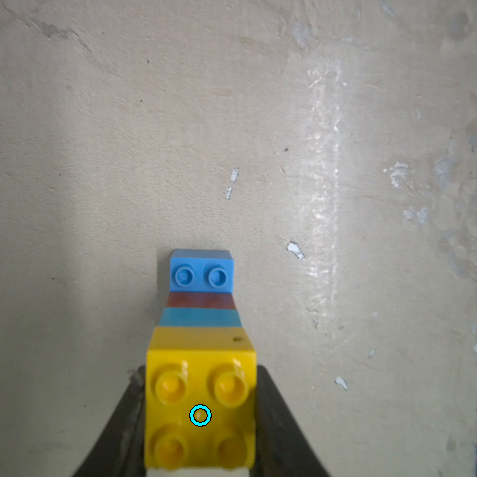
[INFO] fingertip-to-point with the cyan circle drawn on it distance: 0.9 inches.
